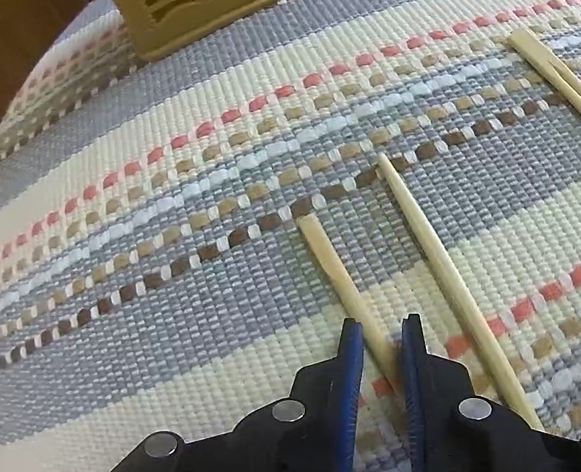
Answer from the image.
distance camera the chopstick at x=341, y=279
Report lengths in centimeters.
13.6 cm.

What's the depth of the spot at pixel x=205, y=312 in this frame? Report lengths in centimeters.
14.4 cm.

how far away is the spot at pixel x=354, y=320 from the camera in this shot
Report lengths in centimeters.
12.5 cm.

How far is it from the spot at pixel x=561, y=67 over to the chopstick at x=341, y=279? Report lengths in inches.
5.4 in.

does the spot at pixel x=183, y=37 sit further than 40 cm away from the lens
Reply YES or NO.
NO.

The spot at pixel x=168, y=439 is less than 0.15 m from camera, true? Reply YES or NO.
YES.

